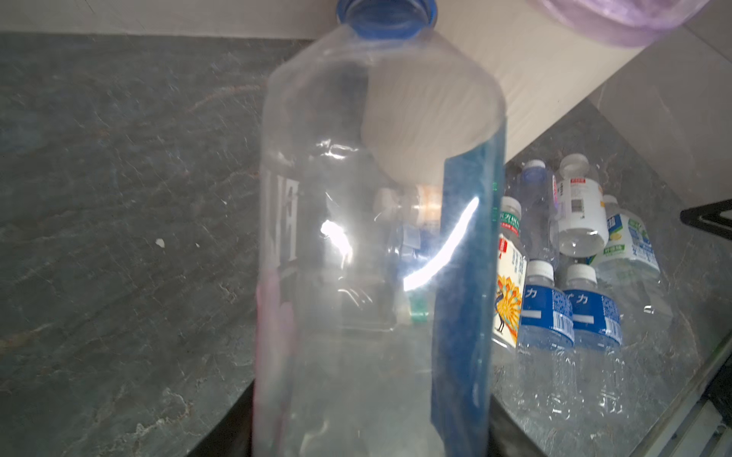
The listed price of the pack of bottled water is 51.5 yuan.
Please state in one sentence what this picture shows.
The picture shows a large clear plastic bottle close to the camera, with several smaller plastic bottles on a dark grey floor behind it.
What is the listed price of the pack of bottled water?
The listed price is 51.5 yuan.
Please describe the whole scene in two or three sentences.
A large transparent bottle with a blue top dominates the foreground, and dark gripper parts are visible at the lower edge. Behind it, a group of clear plastic bottles, some with printed labels, rests on a dark grey floor. A pale object stands at the top of the view, beside light-coloured walls.
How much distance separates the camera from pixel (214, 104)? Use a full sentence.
Pixel (214, 104) sits 14.1 inches from the camera.
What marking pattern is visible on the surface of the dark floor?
The floor has a marble-like pattern of thin, pale veins.
